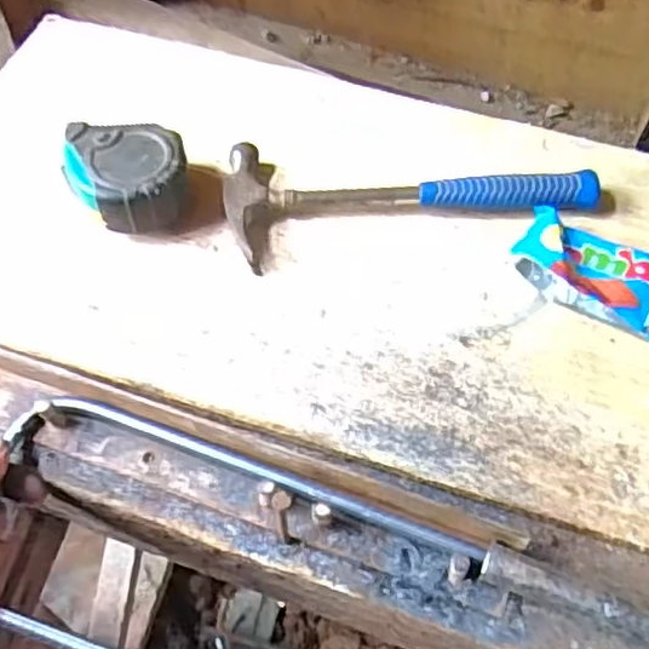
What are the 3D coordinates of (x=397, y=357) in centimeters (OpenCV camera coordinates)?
(4.7, 2.2, 49.1)

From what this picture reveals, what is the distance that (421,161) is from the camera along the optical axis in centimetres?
59.8

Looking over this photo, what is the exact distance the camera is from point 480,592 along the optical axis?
0.421m

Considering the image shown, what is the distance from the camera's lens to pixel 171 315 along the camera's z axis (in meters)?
0.520

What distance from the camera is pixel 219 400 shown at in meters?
0.480

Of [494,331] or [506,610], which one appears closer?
[506,610]

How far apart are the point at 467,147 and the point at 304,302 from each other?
198 mm

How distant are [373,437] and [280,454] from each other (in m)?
0.060

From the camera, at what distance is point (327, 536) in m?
0.438

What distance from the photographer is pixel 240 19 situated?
0.821 meters

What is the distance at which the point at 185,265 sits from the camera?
537 millimetres

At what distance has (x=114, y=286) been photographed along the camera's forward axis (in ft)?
1.764

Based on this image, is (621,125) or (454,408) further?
(621,125)

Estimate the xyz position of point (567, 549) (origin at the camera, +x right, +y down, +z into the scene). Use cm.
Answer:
(14.2, 13.2, 43.7)

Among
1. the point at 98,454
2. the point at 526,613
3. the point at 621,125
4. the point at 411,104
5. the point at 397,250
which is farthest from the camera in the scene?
the point at 621,125

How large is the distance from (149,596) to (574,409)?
88.2 cm

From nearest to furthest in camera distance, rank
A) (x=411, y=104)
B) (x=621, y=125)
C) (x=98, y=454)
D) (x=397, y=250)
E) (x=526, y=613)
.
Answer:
(x=526, y=613)
(x=98, y=454)
(x=397, y=250)
(x=411, y=104)
(x=621, y=125)

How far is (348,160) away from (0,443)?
0.320 m

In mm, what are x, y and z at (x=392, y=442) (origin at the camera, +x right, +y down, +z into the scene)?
(42, 72, 462)

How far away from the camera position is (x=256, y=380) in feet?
1.592

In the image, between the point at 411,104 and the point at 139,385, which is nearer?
the point at 139,385

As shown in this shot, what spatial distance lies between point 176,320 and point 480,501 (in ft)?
0.759

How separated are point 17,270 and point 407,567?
13.31 inches
